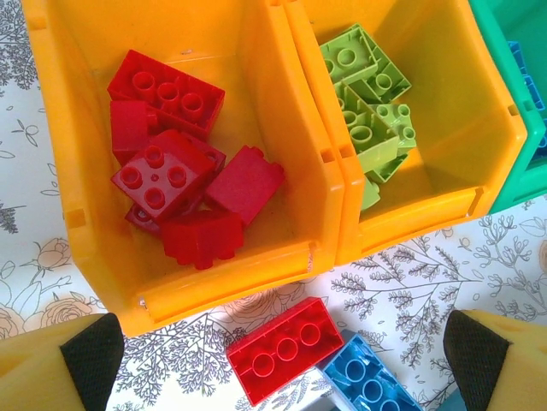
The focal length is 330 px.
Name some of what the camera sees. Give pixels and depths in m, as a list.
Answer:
- blue lego [367,385]: 0.201 m

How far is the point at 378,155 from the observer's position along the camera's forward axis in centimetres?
19.2

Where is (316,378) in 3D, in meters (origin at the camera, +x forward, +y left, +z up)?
(0.214, -0.026, -0.111)

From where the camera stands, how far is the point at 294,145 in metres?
0.18

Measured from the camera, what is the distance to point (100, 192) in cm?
15.7

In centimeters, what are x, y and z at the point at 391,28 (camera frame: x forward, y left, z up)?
(24.9, -8.7, 13.4)

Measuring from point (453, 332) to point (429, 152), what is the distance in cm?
19.3

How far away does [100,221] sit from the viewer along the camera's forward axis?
14.4 cm

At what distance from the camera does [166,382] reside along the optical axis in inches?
7.68

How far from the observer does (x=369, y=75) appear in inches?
9.05

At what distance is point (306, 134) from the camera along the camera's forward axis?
16.3cm

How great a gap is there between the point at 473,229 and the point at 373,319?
113 mm

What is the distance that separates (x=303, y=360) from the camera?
0.637ft

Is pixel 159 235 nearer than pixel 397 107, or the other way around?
pixel 159 235

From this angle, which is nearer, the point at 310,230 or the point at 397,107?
the point at 310,230

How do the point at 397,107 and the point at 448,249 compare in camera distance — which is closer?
the point at 397,107

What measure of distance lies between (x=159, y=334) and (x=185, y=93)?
150 mm

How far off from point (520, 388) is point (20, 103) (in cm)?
27.5
